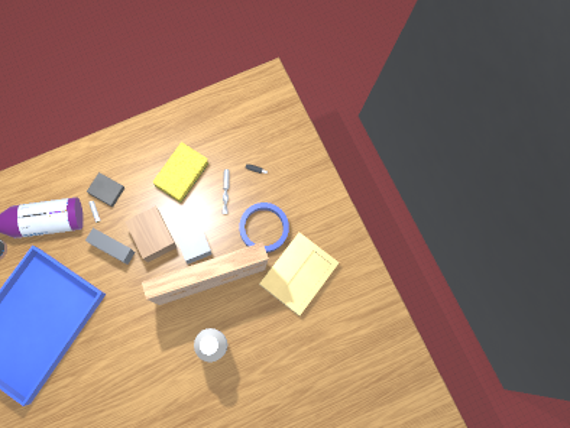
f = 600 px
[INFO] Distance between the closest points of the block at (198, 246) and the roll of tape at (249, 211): 7 centimeters
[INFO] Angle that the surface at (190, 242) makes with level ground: 0°
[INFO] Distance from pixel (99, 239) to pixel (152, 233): 10 centimeters
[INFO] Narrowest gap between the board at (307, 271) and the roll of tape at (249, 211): 1 centimeter
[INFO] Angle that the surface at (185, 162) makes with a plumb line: 90°
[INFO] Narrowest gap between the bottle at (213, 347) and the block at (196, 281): 7 centimeters
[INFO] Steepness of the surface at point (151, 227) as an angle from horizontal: 0°
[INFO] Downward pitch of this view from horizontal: 77°
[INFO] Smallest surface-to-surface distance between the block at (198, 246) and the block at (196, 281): 3 centimeters
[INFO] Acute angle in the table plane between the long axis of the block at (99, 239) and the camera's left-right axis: 27°
